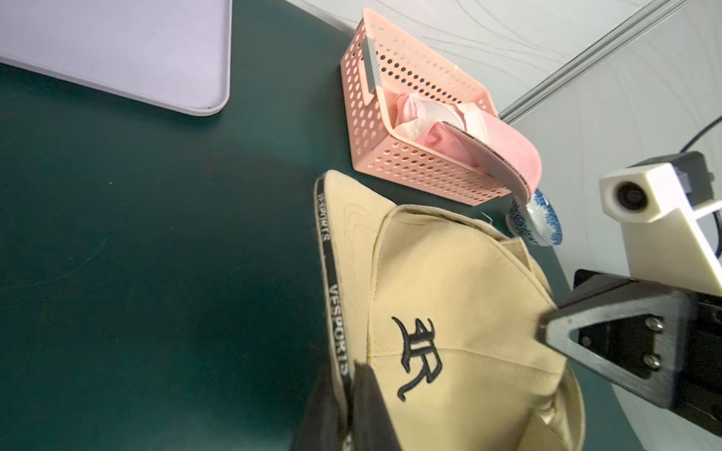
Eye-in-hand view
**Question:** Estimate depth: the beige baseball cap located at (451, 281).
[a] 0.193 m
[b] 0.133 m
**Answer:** [a]

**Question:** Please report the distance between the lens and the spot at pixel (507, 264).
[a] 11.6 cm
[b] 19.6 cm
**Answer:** [b]

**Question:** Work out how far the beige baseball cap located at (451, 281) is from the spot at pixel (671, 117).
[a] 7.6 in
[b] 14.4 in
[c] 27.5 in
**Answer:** [c]

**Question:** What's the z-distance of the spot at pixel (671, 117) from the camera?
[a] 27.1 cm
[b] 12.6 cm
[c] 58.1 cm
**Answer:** [c]

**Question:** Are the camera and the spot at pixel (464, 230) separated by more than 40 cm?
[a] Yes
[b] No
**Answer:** [b]

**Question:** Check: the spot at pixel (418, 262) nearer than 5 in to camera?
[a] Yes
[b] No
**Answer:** [b]

